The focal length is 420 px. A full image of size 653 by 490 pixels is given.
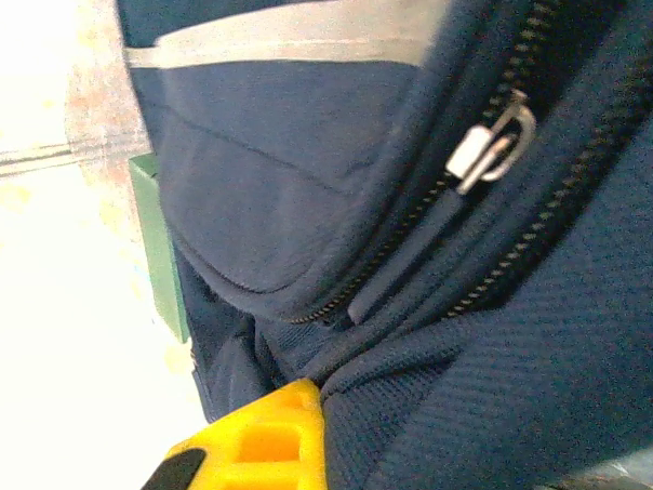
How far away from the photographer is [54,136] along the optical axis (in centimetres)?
69.4

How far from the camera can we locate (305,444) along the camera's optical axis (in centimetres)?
6.5

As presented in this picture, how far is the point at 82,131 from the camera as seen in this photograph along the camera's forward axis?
59.3 cm

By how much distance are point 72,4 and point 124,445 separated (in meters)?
0.62

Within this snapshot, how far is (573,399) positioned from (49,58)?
0.65m

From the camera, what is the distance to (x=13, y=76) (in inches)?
20.76

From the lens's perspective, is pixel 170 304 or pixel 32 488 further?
pixel 32 488

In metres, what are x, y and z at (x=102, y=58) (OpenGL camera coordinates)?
(-0.233, 0.193, -0.440)

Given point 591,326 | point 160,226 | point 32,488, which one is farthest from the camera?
point 32,488

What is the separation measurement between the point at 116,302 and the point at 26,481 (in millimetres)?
276

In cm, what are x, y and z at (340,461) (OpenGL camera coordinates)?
(0.2, -3.1, -6.1)

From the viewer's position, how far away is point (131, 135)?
0.45m

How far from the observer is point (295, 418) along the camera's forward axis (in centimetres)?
7.3

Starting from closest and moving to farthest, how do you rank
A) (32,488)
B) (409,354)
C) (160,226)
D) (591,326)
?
(591,326) → (409,354) → (160,226) → (32,488)

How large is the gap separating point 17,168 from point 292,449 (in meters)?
0.81

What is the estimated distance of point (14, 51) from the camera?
490 mm

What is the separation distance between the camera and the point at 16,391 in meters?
0.63

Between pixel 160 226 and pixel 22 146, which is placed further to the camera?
pixel 22 146

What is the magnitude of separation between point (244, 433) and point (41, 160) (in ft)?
2.65

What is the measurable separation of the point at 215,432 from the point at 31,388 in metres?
0.73

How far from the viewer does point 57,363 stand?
0.67 meters

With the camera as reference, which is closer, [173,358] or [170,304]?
[170,304]

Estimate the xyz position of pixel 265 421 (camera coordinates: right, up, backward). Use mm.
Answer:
(-10, -30, -72)
